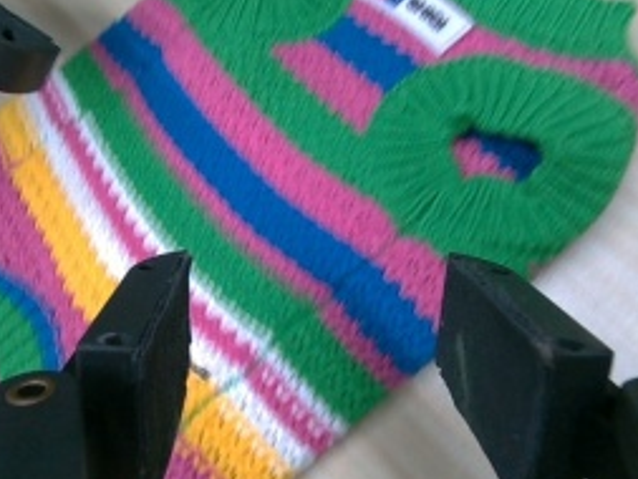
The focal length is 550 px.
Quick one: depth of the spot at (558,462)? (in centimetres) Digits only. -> 7.4
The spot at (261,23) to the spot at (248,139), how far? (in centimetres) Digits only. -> 4.2
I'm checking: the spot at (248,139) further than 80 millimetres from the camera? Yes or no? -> yes
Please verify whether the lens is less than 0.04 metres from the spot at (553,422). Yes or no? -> no
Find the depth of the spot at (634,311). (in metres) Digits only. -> 0.146
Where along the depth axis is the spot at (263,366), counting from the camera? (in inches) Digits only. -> 5.7
